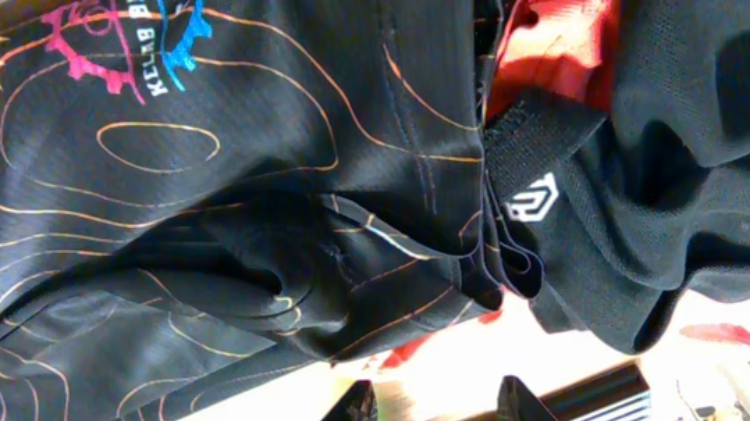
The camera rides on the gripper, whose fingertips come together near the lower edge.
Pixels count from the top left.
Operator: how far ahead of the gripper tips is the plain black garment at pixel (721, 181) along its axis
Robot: Close to 5.6 cm.
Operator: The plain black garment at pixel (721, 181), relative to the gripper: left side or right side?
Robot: Right, that's it.
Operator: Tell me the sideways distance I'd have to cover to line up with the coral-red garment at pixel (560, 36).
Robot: Approximately 3.2 cm to the right.
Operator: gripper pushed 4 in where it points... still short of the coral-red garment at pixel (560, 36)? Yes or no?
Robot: no
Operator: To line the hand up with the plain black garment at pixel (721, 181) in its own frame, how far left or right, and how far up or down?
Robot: You'd move 8.4 cm to the right and 3.5 cm up.
